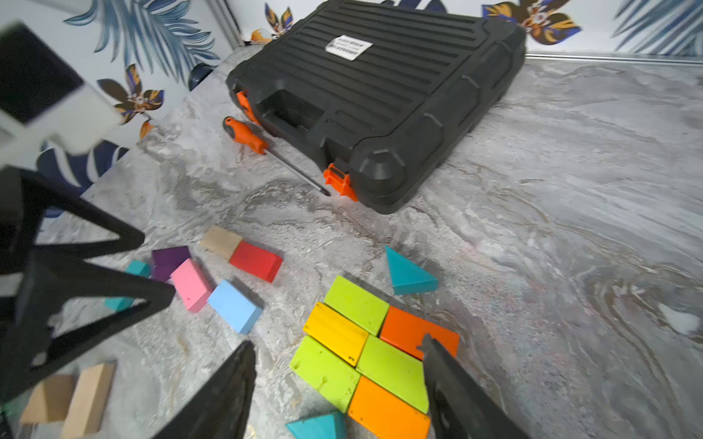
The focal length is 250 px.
Input: From where the camera sits, does the spot at (230, 142) lie nearer than the spot at (568, 95)? (yes/no)
Output: no
Input: i need the depth for the spot at (520, 20)
Output: 38.3 centimeters
Input: What's the camera's distance to the spot at (434, 377)?
Output: 8.3 centimeters
